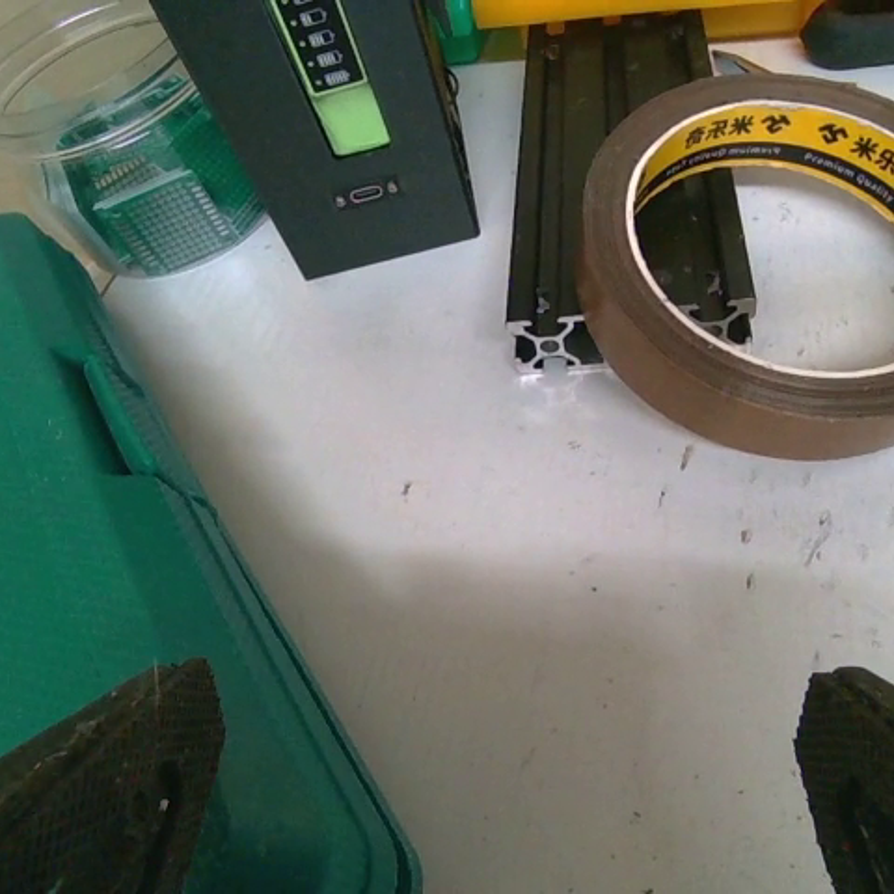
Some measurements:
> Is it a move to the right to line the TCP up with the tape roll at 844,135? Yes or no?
yes
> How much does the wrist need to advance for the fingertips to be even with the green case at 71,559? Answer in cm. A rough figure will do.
3 cm
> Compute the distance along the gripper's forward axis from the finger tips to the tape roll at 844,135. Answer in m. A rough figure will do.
0.12 m
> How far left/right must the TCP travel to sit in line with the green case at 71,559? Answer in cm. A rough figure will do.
8 cm left
